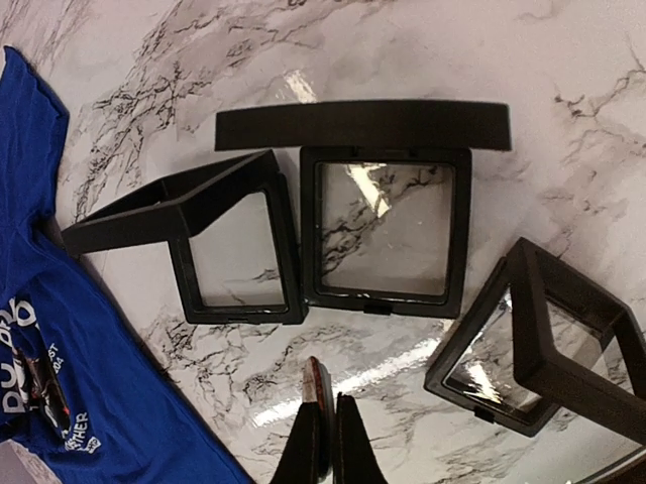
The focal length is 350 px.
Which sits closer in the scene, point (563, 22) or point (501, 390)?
point (563, 22)

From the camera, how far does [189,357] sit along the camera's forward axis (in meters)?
0.20

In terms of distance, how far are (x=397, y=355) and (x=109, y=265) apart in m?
0.19

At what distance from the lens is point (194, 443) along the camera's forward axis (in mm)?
208

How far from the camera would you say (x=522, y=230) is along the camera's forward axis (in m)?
0.13

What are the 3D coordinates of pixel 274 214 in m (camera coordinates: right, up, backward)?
(-0.018, 0.011, -0.151)

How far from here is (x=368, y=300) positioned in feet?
0.48

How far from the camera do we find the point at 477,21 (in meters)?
0.12

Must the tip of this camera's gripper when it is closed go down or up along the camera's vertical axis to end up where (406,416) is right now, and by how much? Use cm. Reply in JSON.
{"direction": "down", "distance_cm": 3.9}

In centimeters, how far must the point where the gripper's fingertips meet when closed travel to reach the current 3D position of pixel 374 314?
6.9

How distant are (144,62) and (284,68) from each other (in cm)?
9.2

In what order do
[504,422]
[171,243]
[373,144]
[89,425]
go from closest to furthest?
[373,144] → [504,422] → [171,243] → [89,425]

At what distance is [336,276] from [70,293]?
21.0 centimetres

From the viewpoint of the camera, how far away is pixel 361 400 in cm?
16.6

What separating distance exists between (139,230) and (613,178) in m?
0.18

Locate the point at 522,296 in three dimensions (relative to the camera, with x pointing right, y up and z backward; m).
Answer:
(0.065, -0.018, -0.095)

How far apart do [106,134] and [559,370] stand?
0.25 metres

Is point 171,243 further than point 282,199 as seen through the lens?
Yes

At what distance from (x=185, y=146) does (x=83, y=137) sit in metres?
0.10

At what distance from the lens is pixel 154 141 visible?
176 millimetres

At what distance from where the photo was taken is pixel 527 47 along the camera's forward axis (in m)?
0.11

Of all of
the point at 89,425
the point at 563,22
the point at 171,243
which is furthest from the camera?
the point at 89,425

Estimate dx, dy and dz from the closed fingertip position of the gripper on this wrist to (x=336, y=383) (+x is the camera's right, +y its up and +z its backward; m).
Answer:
(0.010, -0.022, -0.074)

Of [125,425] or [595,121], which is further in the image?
[125,425]

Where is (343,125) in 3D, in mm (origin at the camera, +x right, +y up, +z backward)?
(6, 24, -71)

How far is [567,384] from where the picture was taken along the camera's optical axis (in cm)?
6.5

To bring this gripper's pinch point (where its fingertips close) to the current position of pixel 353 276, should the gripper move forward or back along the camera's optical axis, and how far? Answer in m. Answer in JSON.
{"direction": "forward", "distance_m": 0.061}
